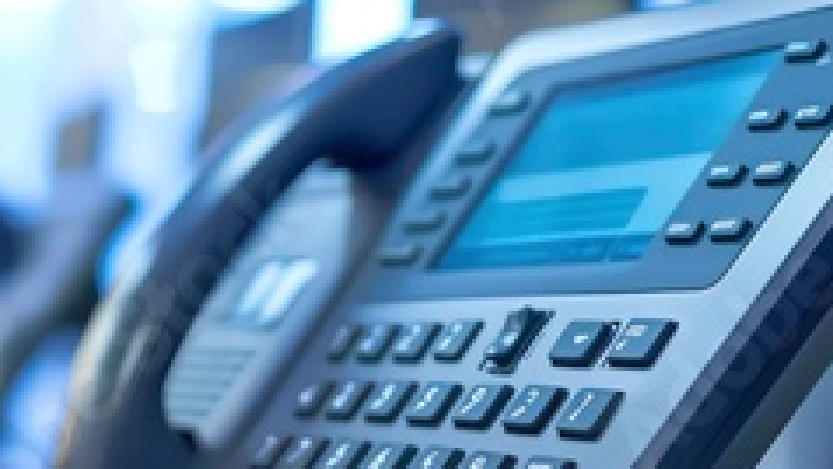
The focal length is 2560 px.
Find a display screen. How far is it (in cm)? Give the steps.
Position in the image: (607, 166)
Edge pixels: (442, 267), (775, 54)
Apparent span = √((775 − 442)² + (267 − 54)²) = 395 px
Physical span ≈ 11.1 cm
Depth = focal length × physical span ÷ apparent span = 2560 × 11.1 ÷ 395 = 71.9 cm
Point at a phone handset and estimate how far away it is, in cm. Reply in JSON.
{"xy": [190, 267], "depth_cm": 78.7}
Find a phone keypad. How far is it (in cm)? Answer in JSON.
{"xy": [418, 463], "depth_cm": 67.0}
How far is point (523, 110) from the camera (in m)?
0.775
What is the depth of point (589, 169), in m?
0.730
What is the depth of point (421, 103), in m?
0.811
